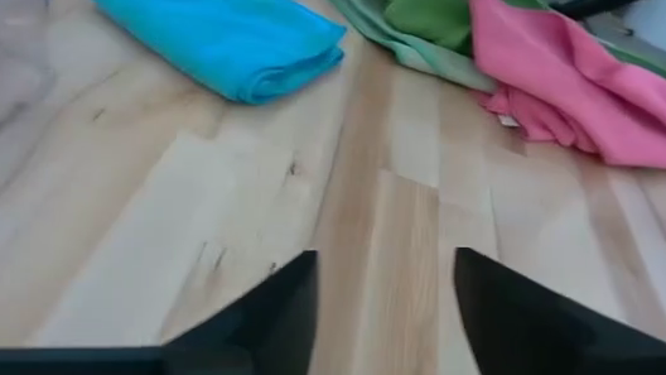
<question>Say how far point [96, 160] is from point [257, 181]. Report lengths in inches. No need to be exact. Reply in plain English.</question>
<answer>As the crow flies, point [96, 160] to point [257, 181] is 3 inches.</answer>
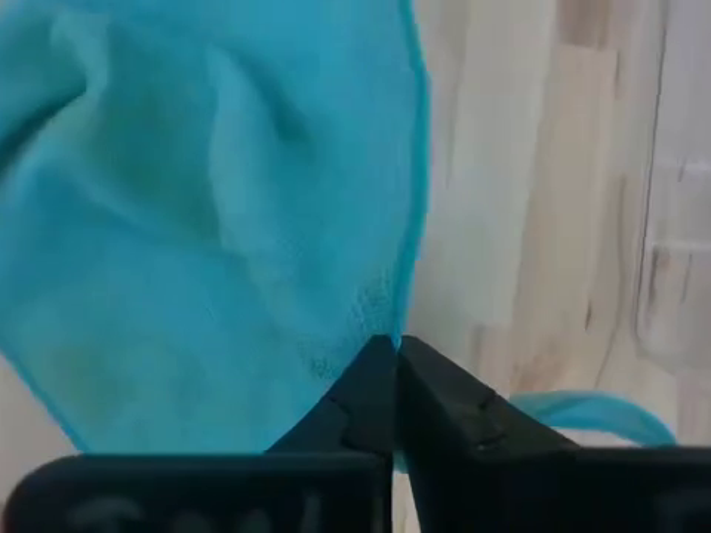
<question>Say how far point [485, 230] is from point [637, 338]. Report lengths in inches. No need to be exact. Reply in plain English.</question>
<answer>As the crow flies, point [485, 230] to point [637, 338] is 4 inches.</answer>
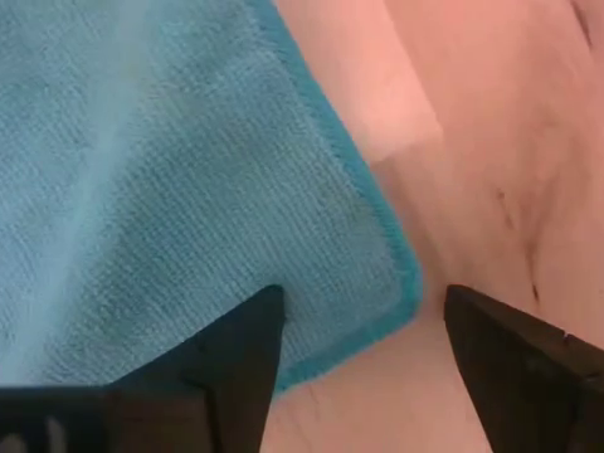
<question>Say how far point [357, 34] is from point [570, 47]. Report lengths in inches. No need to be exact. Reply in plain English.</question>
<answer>As the crow flies, point [357, 34] to point [570, 47] is 2 inches.</answer>
